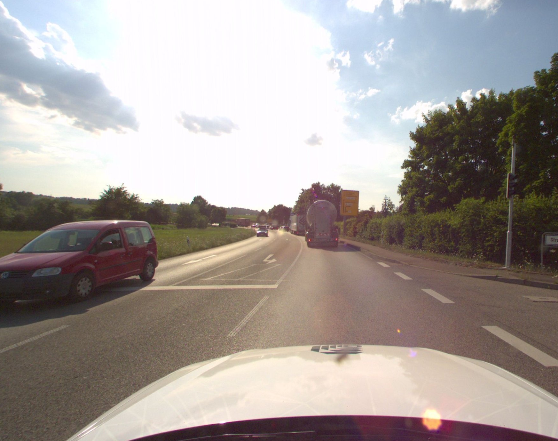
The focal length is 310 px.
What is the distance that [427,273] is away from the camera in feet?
32.4

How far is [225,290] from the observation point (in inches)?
318

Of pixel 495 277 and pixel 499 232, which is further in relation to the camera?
pixel 499 232

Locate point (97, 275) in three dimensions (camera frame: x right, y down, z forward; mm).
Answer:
(-4108, 1280, 8061)

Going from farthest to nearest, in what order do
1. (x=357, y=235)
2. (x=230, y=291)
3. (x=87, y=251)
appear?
1. (x=357, y=235)
2. (x=87, y=251)
3. (x=230, y=291)

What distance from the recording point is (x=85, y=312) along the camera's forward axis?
656 centimetres

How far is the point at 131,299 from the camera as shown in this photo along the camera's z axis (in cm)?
772

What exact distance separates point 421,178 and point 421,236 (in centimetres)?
594

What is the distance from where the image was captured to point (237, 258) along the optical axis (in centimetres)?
1709

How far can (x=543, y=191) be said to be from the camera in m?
11.9

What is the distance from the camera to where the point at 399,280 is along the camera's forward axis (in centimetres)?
867

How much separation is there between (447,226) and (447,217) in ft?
5.36

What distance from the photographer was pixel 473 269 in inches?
388

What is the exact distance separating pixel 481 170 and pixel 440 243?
695 centimetres

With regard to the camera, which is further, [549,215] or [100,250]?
[549,215]

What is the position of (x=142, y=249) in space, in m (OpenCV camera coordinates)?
(-3.88, 0.87, 9.99)

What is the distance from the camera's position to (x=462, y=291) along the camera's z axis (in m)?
6.94

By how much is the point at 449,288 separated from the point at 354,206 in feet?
117

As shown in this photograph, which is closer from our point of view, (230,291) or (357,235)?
(230,291)

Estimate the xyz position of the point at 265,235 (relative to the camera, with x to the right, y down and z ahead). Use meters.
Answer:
(-1.76, 2.59, 53.14)

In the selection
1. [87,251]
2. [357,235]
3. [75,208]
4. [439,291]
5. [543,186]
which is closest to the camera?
[439,291]

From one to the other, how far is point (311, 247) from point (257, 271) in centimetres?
1354

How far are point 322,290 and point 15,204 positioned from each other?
58.8 metres
